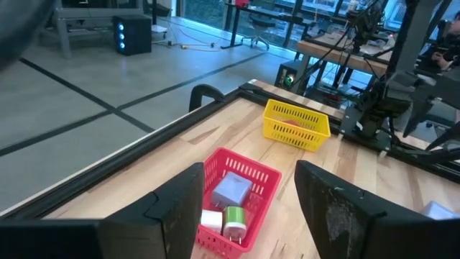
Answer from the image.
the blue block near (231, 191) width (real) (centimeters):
4.4
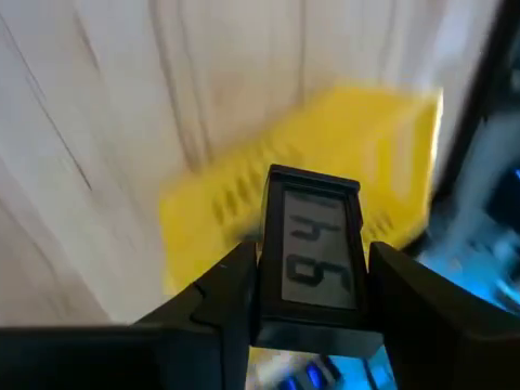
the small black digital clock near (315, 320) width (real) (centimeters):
3.0
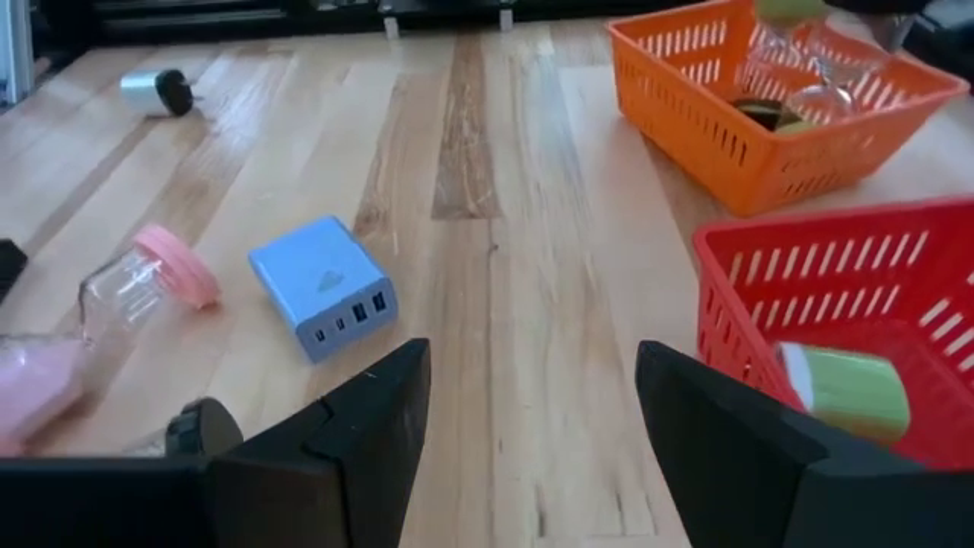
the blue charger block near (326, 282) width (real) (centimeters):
4.3
